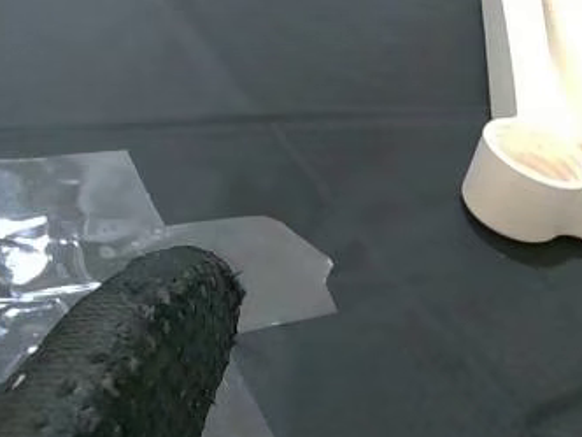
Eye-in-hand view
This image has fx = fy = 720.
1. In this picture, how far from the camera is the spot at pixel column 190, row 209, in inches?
10.9
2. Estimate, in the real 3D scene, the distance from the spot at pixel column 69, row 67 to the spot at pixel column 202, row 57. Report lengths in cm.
6.8
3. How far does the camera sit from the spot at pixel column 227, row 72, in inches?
14.6
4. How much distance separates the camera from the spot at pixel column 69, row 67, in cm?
33.9
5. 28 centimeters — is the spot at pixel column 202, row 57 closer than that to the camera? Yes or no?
No
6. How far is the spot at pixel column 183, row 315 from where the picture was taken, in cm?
8.4
